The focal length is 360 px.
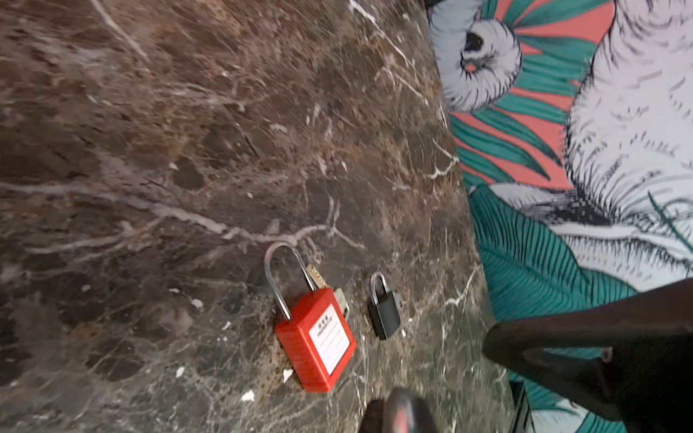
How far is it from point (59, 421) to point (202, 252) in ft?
0.259

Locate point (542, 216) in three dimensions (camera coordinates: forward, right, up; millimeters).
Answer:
(619, 357, 1)

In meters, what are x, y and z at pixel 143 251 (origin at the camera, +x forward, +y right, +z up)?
(0.176, -0.089, -0.014)

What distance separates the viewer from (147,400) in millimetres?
165

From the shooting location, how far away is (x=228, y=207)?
0.710ft

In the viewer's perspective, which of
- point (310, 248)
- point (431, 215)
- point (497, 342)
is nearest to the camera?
point (497, 342)

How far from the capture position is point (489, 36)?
655 millimetres

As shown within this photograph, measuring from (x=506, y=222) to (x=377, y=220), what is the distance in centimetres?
41.3

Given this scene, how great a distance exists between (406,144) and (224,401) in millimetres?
331

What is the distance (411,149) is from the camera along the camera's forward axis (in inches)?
17.74

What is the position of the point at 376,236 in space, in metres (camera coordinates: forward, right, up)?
(0.341, 0.029, -0.017)

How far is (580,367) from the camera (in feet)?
0.437

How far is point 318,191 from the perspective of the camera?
0.931ft

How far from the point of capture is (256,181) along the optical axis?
23.7cm

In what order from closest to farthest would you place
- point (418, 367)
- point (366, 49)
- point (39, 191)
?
point (39, 191) < point (418, 367) < point (366, 49)

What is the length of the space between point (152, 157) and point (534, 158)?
0.617 m

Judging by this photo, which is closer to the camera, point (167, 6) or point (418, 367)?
point (167, 6)

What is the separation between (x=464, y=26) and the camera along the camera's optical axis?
678 mm

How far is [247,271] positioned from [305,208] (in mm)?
68

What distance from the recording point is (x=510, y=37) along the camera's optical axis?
0.633m

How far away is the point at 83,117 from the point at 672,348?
23.8cm

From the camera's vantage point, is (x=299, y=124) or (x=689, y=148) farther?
(x=689, y=148)

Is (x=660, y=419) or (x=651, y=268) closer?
(x=660, y=419)
